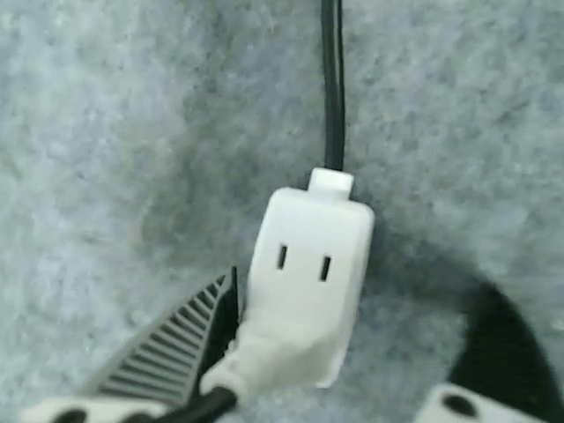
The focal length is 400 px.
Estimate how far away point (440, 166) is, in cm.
11.7
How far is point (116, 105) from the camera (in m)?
0.14
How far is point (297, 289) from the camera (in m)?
0.11
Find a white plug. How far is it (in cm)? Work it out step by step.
Position in the image: (310, 257)
Edge pixels: (249, 273), (356, 313)
Size in pixels = sqrt((356 - 249)**2 + (313 - 273)**2) = 114 px
True size ~ 3.3 cm
Distance from the camera = focal length * true size / size in pixels = 400 * 3.3 / 114 = 11.6 cm
